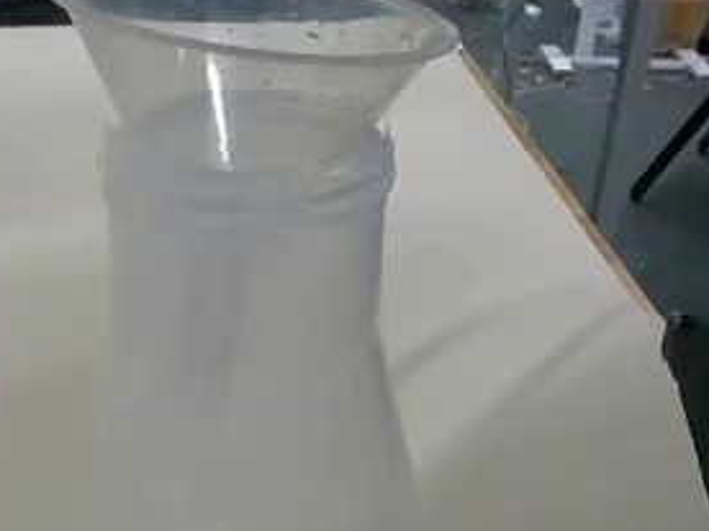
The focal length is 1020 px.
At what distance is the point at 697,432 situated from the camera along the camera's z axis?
10.0 centimetres

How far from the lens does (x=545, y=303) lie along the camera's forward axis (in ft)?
1.238

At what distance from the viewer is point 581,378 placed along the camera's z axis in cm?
33.4

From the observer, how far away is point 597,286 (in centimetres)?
39.3

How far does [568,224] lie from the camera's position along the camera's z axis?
0.446 m

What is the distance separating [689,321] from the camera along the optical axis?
10.3 cm

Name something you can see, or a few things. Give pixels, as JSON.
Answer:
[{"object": "clear funnel", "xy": [253, 44]}]
